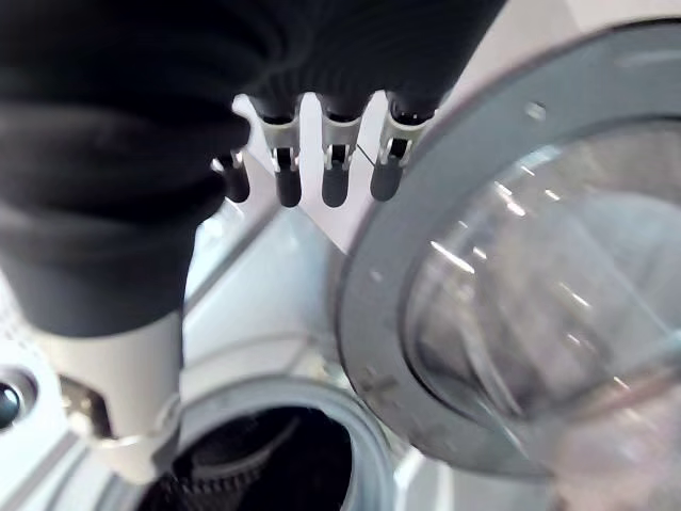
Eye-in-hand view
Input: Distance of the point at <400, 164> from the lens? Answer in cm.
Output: 15.3 cm.
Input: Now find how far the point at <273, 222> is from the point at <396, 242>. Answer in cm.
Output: 12.3 cm.
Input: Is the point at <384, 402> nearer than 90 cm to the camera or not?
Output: Yep.
